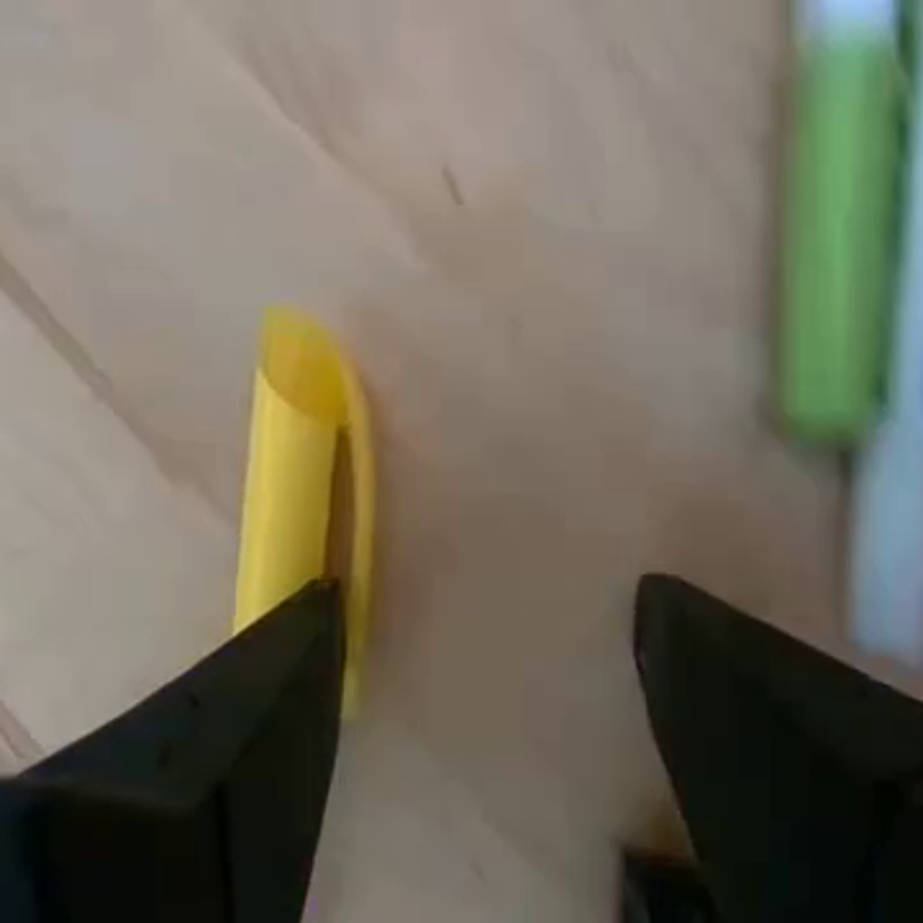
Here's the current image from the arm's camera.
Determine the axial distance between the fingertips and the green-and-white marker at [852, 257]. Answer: 6 mm
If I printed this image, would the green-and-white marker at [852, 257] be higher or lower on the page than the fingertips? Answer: Higher
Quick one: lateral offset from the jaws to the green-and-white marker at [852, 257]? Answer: Right: 43 mm
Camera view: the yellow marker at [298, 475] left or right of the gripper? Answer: Left
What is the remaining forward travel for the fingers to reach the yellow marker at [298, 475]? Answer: 10 mm
